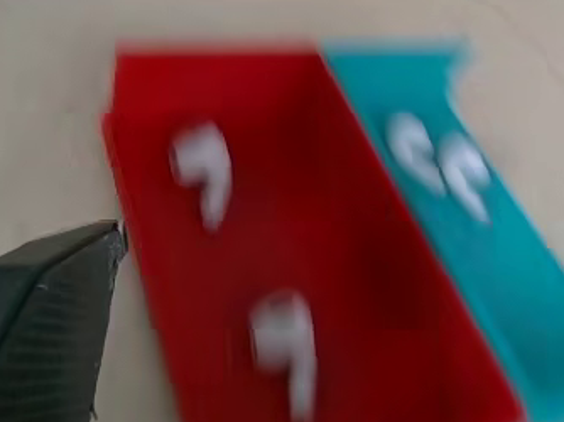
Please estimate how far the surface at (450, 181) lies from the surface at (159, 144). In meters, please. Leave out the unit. 0.109
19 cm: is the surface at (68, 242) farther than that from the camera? No
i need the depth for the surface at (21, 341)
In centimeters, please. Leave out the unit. 7.0
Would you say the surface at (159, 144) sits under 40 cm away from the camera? Yes
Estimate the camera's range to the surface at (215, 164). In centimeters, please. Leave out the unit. 22.2
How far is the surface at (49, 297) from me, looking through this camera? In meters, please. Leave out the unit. 0.077
